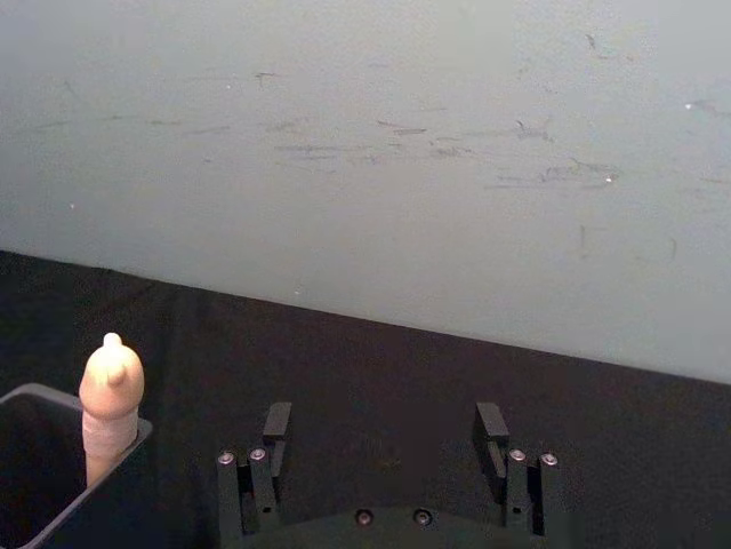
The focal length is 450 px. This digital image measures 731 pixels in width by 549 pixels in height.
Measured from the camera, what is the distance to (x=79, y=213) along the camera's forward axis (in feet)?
1.715

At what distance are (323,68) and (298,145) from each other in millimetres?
68

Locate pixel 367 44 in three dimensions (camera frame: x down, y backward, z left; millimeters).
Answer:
(-173, -335, -3)

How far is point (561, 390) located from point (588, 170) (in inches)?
6.49

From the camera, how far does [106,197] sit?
19.49 inches

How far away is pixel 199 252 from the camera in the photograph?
1.587 ft

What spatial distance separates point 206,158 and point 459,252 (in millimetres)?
254

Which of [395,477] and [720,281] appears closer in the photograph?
[395,477]

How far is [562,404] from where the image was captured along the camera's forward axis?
0.330 m

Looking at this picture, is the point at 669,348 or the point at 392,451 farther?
the point at 669,348

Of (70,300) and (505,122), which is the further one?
(70,300)

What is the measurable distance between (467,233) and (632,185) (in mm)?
122

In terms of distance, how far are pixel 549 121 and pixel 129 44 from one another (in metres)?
0.369

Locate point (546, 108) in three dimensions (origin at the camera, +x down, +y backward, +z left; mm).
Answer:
(-117, -313, -128)

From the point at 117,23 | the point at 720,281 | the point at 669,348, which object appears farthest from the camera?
the point at 117,23

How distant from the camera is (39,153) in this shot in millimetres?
501

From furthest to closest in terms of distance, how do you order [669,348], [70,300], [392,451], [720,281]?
[70,300] → [669,348] → [720,281] → [392,451]

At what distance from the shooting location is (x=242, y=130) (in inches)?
15.90

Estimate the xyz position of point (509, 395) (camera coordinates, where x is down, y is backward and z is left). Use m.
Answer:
(0.091, -0.339, -0.111)

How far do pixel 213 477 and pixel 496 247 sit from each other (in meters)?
0.270

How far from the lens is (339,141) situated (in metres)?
0.377

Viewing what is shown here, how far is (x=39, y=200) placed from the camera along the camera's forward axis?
0.536m

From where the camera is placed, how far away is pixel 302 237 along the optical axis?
43.1cm
